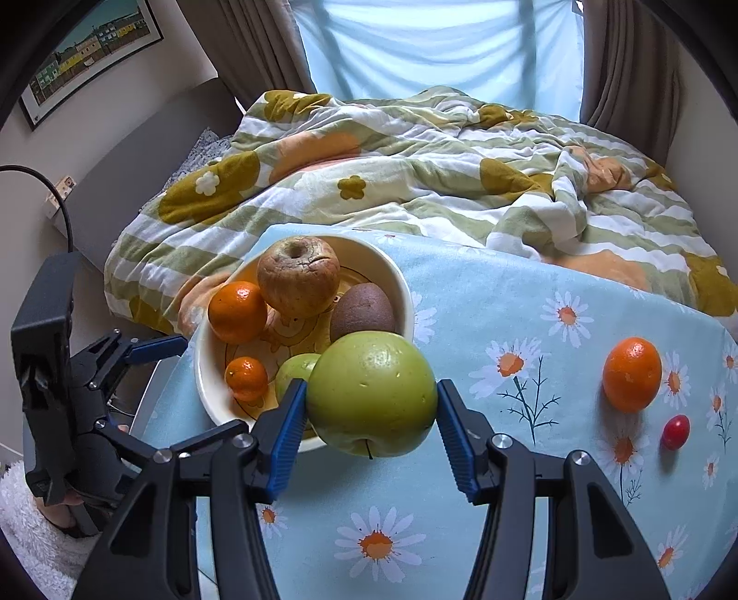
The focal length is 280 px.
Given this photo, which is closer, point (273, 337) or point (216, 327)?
point (216, 327)

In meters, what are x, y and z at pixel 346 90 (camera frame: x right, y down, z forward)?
(-0.119, -1.154, 1.117)

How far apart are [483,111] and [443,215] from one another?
0.61m

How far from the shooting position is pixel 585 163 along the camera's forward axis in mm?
494

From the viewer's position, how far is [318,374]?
107 millimetres

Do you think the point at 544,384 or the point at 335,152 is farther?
the point at 335,152

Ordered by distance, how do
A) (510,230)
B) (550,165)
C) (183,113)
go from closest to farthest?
(510,230) → (550,165) → (183,113)

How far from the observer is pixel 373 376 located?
9.5 cm

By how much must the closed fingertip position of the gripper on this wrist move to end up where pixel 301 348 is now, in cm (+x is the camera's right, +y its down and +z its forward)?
(-6.0, -0.8, 11.0)

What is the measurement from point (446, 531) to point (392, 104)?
1.22 m

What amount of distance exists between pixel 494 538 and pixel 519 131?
39.62 inches

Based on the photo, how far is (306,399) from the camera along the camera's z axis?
0.353ft

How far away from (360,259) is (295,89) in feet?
4.35

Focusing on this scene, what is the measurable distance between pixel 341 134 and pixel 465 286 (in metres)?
0.65

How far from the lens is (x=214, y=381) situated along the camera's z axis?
22.1 centimetres

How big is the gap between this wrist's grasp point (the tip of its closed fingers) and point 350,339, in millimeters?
32

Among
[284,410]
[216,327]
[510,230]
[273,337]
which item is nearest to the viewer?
[284,410]

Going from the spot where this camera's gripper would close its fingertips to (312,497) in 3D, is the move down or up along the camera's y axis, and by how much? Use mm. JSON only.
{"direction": "down", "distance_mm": 102}

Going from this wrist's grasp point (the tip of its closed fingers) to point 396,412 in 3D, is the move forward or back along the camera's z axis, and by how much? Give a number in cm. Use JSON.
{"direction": "back", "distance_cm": 3.8}

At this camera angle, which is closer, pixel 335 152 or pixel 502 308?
pixel 502 308

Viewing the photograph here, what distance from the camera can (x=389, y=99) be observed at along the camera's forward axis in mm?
956

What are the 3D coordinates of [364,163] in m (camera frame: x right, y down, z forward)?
(-0.012, -0.368, 0.617)

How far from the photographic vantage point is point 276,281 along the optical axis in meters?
0.20

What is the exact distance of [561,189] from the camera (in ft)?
1.44

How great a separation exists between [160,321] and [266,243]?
58.8cm

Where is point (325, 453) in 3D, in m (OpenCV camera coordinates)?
(-0.033, 0.105, 0.196)

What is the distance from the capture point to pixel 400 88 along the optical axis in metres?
1.04
